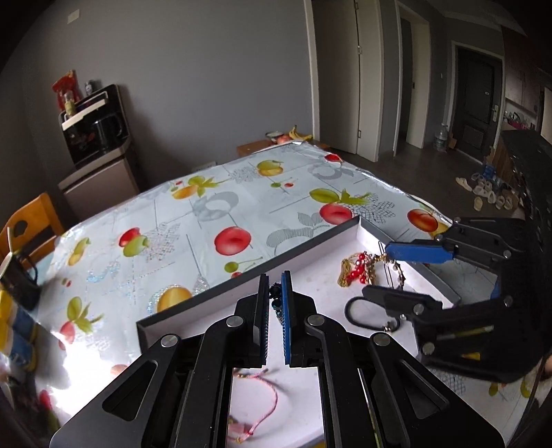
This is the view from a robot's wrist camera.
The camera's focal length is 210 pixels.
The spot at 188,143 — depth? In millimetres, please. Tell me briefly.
Looks like 1156 millimetres.

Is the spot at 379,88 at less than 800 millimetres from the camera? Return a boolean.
false

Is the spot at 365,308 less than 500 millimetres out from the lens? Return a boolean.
true

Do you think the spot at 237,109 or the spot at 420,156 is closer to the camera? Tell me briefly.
the spot at 237,109

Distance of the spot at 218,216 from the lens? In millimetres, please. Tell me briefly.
351 millimetres.

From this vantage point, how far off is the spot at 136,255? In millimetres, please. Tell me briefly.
It's roughly 296 millimetres from the lens.

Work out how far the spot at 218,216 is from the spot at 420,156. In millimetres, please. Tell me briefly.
Approximately 2918 millimetres.

